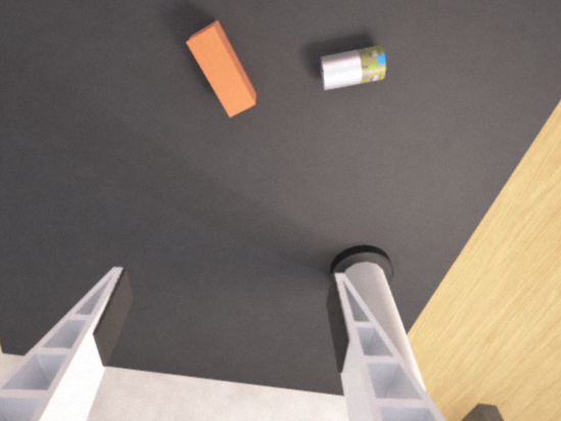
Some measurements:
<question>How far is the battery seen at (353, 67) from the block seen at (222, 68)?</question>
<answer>13.0 cm.</answer>
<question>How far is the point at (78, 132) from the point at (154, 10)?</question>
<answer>17.0 cm.</answer>
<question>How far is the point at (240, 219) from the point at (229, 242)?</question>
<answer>4.5 cm.</answer>
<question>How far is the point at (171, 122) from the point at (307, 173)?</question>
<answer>17.6 cm.</answer>
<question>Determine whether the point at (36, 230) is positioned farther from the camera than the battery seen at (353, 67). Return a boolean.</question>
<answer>True</answer>
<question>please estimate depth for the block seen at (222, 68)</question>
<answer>37.7 cm.</answer>
